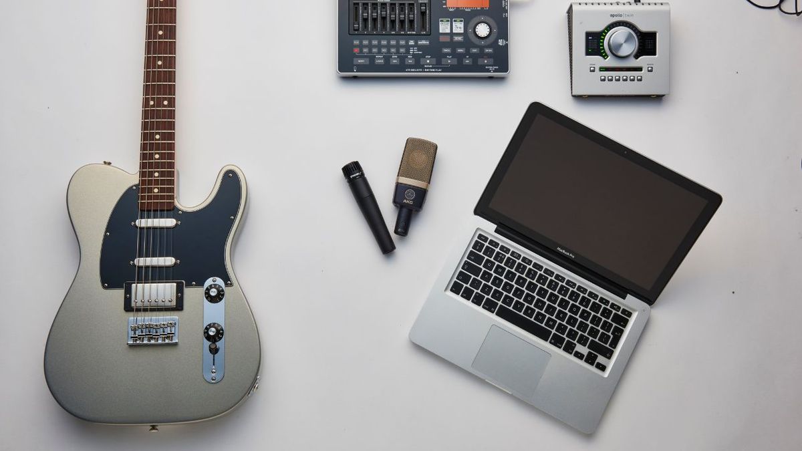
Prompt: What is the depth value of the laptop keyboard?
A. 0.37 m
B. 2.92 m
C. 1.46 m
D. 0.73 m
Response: C

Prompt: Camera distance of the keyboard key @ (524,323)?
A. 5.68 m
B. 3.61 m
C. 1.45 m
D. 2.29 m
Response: C

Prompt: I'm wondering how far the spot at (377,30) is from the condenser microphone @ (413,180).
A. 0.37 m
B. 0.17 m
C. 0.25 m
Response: C

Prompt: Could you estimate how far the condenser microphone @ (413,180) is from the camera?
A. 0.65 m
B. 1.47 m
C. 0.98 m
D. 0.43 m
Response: B

